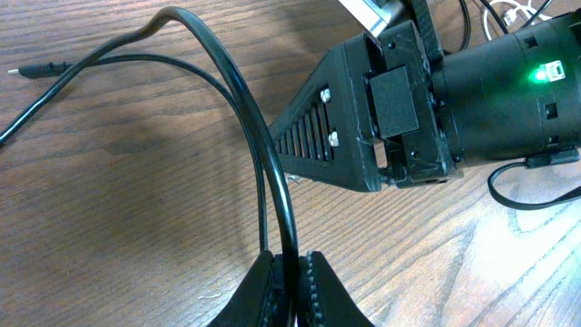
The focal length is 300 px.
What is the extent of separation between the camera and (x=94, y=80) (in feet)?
0.640

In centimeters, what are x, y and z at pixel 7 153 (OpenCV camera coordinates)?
(-16.3, -0.6, 16.7)

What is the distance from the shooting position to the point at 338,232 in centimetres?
22.3

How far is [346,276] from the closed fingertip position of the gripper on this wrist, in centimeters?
13.4

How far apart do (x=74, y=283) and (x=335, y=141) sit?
0.527 feet

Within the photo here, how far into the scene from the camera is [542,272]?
280 millimetres

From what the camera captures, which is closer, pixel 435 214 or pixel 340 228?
pixel 340 228

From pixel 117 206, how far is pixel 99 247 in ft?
0.081

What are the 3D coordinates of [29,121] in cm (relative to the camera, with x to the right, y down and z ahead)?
(-15.8, -2.6, 17.5)

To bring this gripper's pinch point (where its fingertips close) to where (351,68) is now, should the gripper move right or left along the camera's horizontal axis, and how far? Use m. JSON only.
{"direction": "right", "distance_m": 0.025}

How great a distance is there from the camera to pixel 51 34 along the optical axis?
0.637 ft

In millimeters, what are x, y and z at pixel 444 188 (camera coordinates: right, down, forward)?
(140, 22, 270)

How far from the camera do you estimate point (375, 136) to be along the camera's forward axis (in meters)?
0.116

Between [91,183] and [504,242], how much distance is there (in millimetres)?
343

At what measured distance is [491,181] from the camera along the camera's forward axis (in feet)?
0.960

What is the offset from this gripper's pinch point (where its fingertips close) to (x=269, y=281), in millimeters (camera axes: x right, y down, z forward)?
(-5, -3, -19)

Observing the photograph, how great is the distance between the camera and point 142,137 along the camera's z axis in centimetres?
19.5

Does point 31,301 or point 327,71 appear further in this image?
point 31,301

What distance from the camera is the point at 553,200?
1.037 ft

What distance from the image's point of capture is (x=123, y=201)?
18.0 cm

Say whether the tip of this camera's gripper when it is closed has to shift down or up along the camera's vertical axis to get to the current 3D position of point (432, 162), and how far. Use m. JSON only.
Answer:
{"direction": "up", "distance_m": 0.034}

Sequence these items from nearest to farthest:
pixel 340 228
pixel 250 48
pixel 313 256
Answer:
pixel 313 256, pixel 340 228, pixel 250 48

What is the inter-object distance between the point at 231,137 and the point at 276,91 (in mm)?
57

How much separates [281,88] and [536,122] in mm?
174

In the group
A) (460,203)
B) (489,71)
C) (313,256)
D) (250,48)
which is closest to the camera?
(313,256)

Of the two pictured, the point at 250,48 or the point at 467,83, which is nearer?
the point at 467,83

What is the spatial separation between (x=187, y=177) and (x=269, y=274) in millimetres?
138
